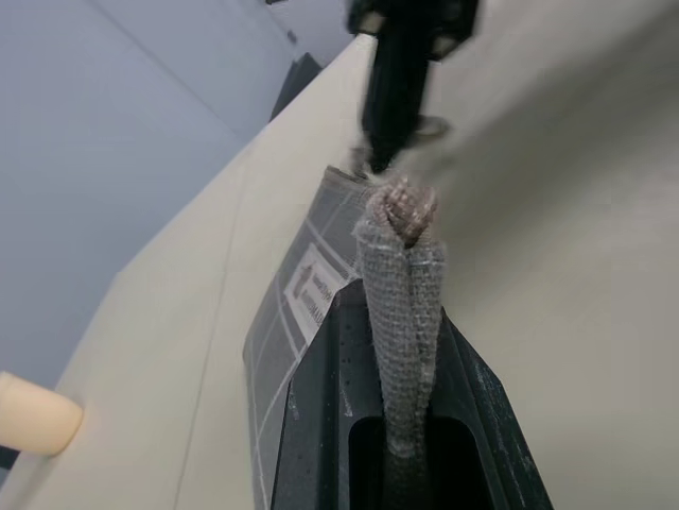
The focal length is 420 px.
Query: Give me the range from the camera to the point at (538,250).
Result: 16 centimetres.
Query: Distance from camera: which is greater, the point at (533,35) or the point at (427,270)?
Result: The point at (533,35).
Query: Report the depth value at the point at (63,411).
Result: 43 centimetres.
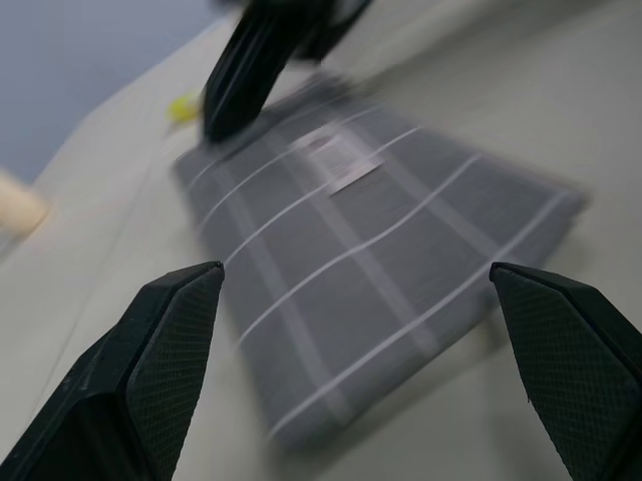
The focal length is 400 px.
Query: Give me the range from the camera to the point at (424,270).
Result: 13 centimetres.
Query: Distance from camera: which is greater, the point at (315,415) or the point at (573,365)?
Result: The point at (315,415).
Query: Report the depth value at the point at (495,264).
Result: 10 centimetres.
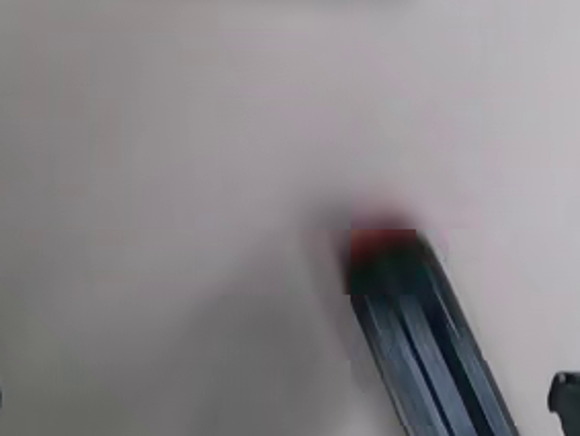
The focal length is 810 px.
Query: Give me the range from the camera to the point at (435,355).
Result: 17 centimetres.
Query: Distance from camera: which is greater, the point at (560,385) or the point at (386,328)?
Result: The point at (386,328).
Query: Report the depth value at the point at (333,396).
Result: 17 centimetres.
